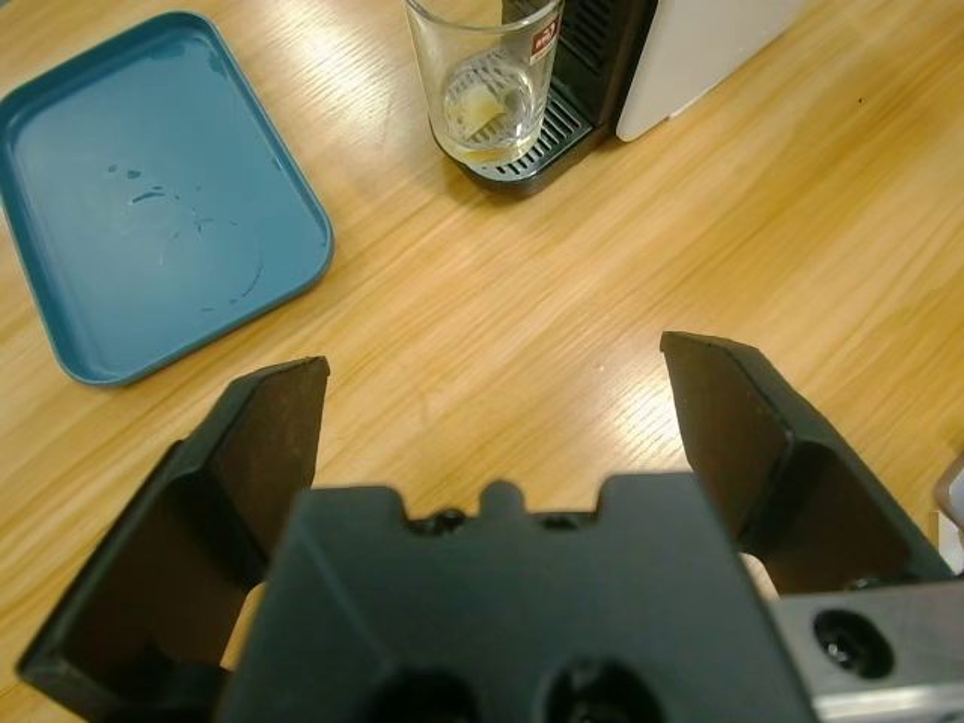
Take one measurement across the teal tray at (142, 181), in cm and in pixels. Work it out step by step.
Physical span ≈ 17.3 cm
Edges: (22, 263), (274, 128)
Apparent span = √((274 - 22)² + (263 - 128)²) = 286 px
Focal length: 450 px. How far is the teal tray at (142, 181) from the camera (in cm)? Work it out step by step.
Depth = focal length · physical span / apparent span = 450 · 17.3 / 286 = 27.2 cm
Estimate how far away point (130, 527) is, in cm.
6.3
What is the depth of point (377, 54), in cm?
30.6
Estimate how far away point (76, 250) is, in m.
0.271
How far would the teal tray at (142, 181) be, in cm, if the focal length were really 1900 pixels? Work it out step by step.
Depth = focal length · physical span / apparent span = 1900 · 17.3 / 286 = 114.9 cm
